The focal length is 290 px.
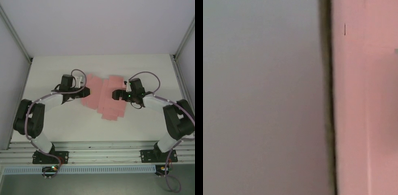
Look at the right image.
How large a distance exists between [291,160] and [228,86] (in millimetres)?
62

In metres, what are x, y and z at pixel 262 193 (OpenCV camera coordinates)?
(-0.023, 0.058, 0.175)

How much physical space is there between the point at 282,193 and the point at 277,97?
2.47 inches

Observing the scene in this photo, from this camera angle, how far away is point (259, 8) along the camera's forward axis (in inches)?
8.29

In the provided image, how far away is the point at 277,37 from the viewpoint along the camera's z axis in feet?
0.697

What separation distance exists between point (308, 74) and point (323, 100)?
2.3 centimetres

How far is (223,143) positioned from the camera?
0.170 metres

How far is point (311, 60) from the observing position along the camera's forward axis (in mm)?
226

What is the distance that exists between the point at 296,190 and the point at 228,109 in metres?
0.068

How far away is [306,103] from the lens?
0.212 m

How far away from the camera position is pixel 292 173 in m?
0.191

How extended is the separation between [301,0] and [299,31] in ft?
0.090

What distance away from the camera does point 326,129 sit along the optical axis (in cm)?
21.2

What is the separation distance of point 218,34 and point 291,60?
53mm

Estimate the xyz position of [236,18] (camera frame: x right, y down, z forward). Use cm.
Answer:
(-4.1, -5.0, 19.8)

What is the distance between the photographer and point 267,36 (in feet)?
0.682

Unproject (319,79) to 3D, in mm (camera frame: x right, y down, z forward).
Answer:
(15, -14, 226)

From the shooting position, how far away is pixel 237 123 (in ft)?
0.584
